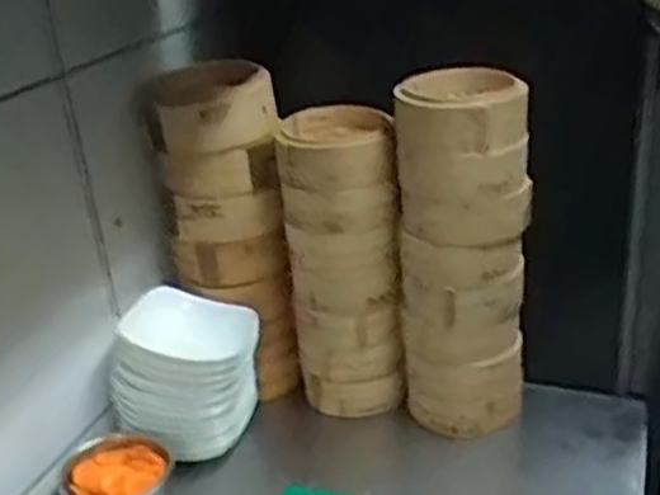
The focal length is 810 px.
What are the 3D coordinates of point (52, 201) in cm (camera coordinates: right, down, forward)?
(-35.2, -5.9, 104.2)

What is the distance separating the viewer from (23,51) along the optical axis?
3.111 feet

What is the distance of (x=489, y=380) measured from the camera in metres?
1.115

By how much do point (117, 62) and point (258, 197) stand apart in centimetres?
24.5

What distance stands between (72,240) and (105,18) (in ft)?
0.927

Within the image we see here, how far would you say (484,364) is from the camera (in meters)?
1.101

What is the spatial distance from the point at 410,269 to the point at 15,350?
0.548m

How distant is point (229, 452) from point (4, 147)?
1.574 ft

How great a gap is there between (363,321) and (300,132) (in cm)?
26.4

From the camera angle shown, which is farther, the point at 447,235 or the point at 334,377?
the point at 334,377

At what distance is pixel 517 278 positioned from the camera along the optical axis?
106.1 cm

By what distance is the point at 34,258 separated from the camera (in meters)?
1.077

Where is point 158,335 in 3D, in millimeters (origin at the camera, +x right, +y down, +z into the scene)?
(-211, 108, 1005)

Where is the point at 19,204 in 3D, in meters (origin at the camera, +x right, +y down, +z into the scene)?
(-0.395, -0.054, 1.047)

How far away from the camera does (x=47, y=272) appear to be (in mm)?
1083

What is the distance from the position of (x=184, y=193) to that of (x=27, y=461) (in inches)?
17.18

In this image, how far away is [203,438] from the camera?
104.5cm

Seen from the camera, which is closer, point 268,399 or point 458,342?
point 458,342

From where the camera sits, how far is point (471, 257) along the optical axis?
1.011 meters

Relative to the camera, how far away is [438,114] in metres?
0.922
